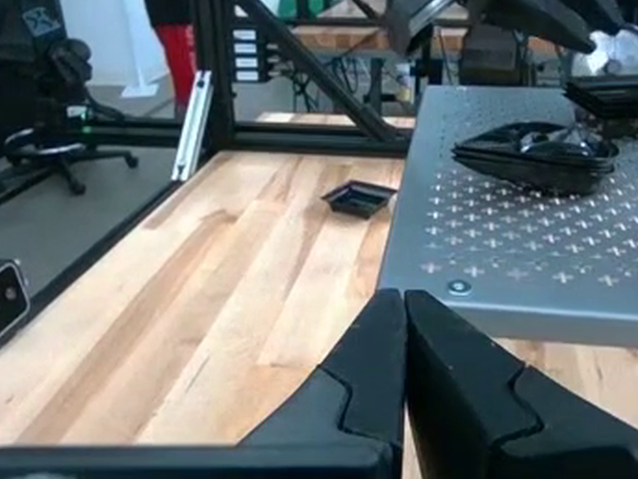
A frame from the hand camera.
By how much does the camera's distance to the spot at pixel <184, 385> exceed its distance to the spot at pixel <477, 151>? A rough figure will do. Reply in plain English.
Estimated 14 centimeters.
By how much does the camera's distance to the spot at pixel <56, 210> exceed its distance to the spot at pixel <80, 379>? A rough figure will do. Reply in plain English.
Estimated 214 centimeters.
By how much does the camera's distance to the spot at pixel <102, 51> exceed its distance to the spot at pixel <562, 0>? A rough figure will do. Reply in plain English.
Estimated 318 centimeters.
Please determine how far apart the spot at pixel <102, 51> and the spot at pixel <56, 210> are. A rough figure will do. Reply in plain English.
Approximately 138 centimeters.
